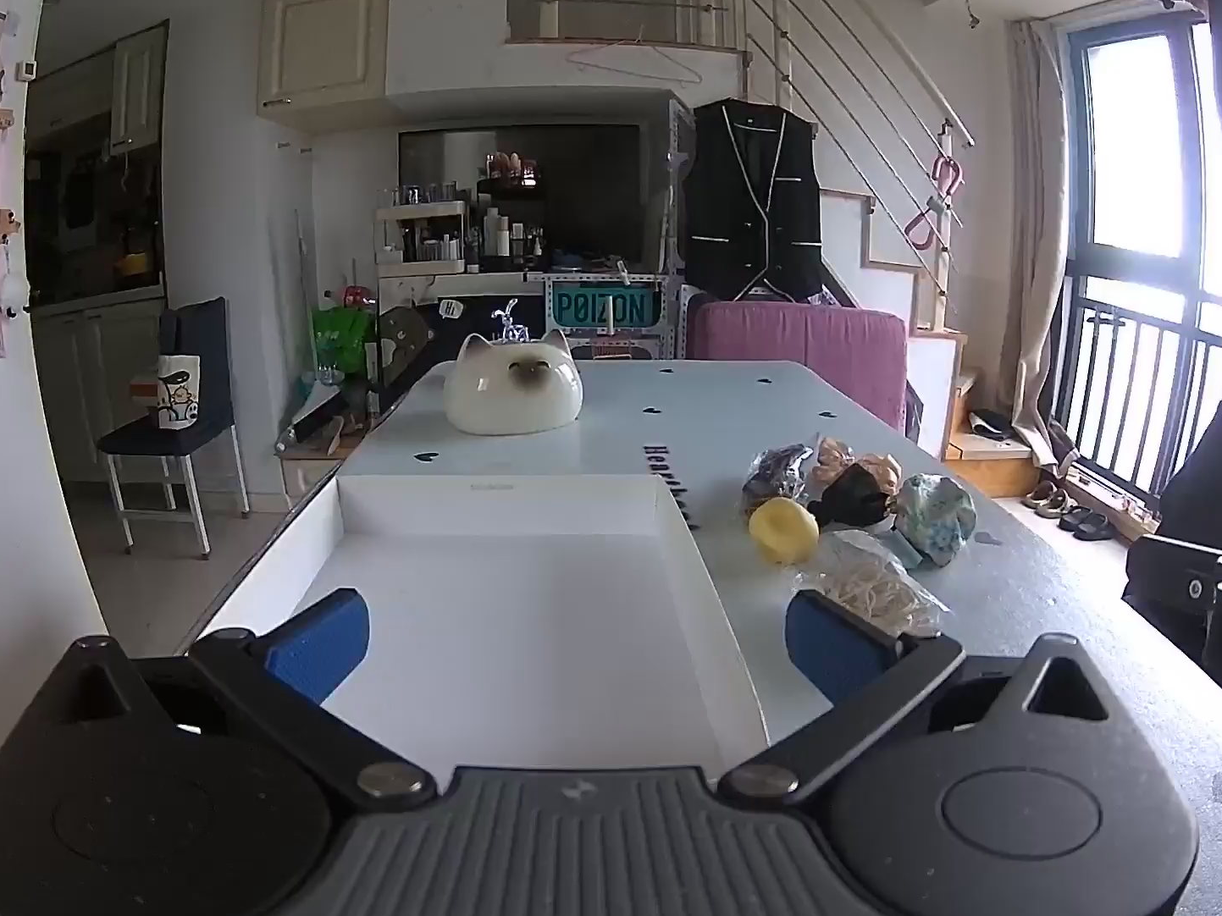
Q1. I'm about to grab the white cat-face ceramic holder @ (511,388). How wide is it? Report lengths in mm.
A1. Around 116 millimeters across.

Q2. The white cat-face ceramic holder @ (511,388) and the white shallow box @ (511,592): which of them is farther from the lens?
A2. The white cat-face ceramic holder sits farther back.

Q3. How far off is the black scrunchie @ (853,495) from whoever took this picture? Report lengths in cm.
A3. It's 51.8 centimeters away.

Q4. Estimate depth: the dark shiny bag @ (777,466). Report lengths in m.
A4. About 0.563 meters from the camera.

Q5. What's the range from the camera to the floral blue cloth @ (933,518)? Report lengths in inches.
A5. 17.6 inches, roughly.

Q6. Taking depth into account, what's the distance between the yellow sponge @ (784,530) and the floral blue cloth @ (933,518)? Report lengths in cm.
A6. About 13.3 centimeters apart.

